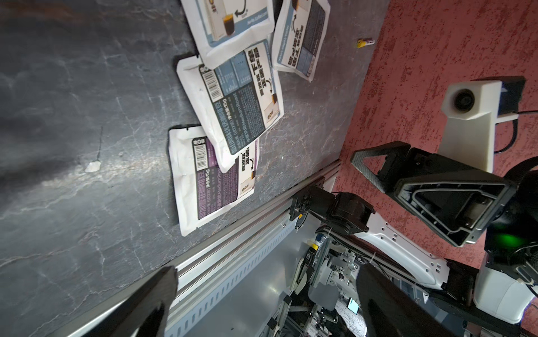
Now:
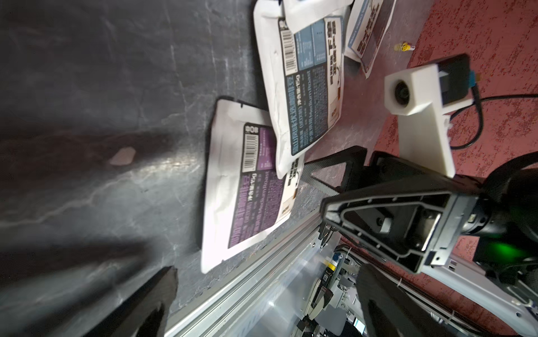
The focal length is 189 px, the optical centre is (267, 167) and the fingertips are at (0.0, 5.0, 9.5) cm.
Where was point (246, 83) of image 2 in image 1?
[180, 107]
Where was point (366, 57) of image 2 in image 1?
[301, 66]
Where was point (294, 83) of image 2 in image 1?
[222, 105]
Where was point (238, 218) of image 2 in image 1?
[201, 199]
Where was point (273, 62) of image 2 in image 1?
[200, 96]
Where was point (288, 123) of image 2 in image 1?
[222, 134]
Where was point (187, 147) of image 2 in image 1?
[138, 156]
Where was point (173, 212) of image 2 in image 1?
[135, 199]
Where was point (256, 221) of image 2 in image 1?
[218, 200]
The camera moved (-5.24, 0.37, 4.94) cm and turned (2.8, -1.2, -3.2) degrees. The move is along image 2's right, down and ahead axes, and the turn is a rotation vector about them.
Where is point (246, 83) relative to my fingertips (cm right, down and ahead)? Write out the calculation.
Same point in image 1: (180, 107)
Lens distortion: small
With the camera's turn undone = (180, 107) rotated by (-2.8, 1.2, 3.2) degrees = (189, 113)
Parallax in x = 189 - 246 = -57 px
Pixels from centre = 189 - 267 = -78 px
Depth = (focal length * move right - pixels from centre * move ahead) / parallax = (189 * (-5.24) - (-78) * 4.94) / (-57) = (-990.36 - (-385.32)) / (-57) = -605.04 / (-57) = 10.6 cm
Right of the camera ~ -1.2 cm
Down from the camera ~ -4.4 cm
Offset = (right, down, depth) - fingertips = (-1.2, -4.4, 10.6) - (0.0, 5.0, 9.5) = (-1.2, -9.4, 1.1) cm
Between the fingers? no
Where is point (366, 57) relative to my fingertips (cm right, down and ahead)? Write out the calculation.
Same point in image 1: (301, 66)
Lens distortion: small
With the camera's turn undone = (301, 66) rotated by (-2.8, 1.2, 3.2) degrees = (309, 79)
Parallax in x = 309 - 366 = -57 px
Pixels from centre = 309 - 267 = 42 px
Depth = (focal length * move right - pixels from centre * move ahead) / parallax = (189 * (-5.24) - 42 * 4.94) / (-57) = (-990.36 - 207.48) / (-57) = -1197.84 / (-57) = 21.0 cm
Right of the camera ~ 11.0 cm
Down from the camera ~ -11.4 cm
Offset = (right, down, depth) - fingertips = (11.0, -11.4, 21.0) - (0.0, 5.0, 9.5) = (11.0, -16.4, 11.5) cm
Between the fingers? no
